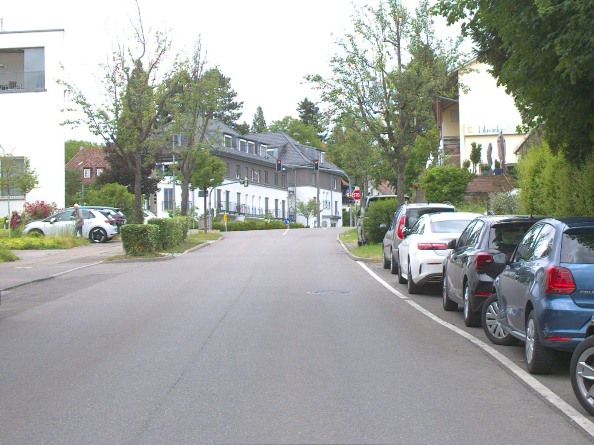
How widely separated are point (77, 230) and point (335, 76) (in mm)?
16712

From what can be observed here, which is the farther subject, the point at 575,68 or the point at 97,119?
the point at 97,119

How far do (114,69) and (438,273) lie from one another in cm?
1964

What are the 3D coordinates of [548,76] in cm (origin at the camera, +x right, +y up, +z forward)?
(364, 209, 1836)

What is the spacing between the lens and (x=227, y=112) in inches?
2172

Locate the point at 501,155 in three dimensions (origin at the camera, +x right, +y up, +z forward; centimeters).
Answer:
(997, 322, 6195)

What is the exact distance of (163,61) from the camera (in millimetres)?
37562

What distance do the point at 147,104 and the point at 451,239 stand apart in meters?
18.2

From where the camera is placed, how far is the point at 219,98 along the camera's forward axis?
5365 cm

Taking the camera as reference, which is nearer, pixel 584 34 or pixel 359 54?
pixel 584 34

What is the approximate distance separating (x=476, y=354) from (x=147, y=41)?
27.1 meters

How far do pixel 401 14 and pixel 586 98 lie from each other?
22005 mm

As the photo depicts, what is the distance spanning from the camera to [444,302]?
20.1 m

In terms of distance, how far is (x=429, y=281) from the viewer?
2156cm

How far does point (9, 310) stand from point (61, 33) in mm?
53018

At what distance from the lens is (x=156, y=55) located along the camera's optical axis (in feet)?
131

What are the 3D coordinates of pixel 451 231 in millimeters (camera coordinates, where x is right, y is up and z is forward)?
(2632, -161, 21652)

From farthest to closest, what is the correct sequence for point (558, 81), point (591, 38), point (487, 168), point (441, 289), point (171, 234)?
point (487, 168) > point (171, 234) > point (441, 289) > point (558, 81) > point (591, 38)

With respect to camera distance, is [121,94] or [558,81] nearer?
[558,81]

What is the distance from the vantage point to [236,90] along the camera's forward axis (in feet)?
180

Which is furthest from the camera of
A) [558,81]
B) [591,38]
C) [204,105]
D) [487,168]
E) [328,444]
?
[487,168]

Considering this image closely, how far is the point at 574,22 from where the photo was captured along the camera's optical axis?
16.9m

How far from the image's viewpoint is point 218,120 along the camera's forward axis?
55875 millimetres
